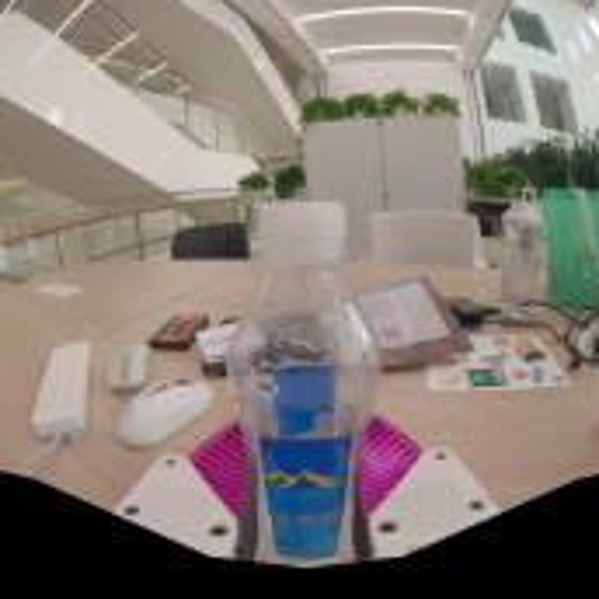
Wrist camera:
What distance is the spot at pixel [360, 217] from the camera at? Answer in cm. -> 286.5 centimetres
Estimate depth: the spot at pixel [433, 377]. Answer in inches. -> 13.5 inches
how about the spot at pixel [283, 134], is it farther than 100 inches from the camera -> yes
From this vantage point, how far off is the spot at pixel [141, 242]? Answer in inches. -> 146.9 inches
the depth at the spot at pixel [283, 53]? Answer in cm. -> 565.0 centimetres
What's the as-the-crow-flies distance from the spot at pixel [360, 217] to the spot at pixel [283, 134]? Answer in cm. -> 492.1 centimetres
